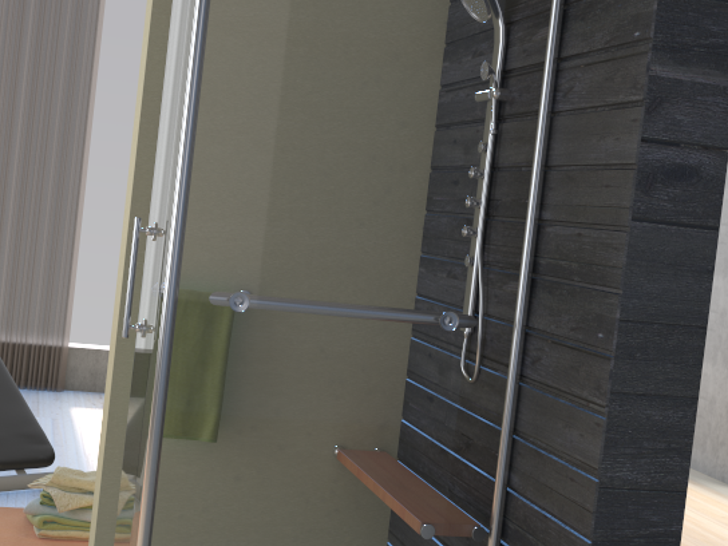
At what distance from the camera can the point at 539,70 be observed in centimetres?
275

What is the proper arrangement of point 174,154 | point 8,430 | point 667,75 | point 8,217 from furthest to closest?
point 8,217 > point 8,430 > point 174,154 > point 667,75

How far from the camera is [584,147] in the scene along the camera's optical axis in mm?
2606

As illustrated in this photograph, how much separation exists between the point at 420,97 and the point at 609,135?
1.45 ft

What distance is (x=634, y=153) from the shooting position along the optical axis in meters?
2.38

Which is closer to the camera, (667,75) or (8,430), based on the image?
(667,75)

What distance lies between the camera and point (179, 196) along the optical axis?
2552mm

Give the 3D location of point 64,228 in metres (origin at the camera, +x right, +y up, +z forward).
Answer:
(-1.75, 0.26, 6.89)

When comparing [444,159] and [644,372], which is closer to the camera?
[644,372]

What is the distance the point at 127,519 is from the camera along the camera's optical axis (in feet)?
9.32

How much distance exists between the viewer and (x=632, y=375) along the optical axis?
2412mm

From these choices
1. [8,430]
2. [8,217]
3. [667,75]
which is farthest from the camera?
[8,217]

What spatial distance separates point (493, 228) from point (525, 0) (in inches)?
20.8

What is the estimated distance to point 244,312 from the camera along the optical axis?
2.61m

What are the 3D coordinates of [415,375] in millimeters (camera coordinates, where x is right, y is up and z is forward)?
(117, -234, 2729)

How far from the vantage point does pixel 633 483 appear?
7.98 feet

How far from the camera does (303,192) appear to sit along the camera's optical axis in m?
2.63

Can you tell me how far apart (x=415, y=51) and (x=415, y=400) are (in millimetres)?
795

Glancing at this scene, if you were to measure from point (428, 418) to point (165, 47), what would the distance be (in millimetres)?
1353

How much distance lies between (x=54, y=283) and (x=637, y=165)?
5097mm

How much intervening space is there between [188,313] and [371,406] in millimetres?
471

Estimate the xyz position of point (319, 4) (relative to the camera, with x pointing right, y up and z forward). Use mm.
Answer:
(-99, 591, 2602)

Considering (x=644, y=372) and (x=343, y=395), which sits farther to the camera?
(x=343, y=395)
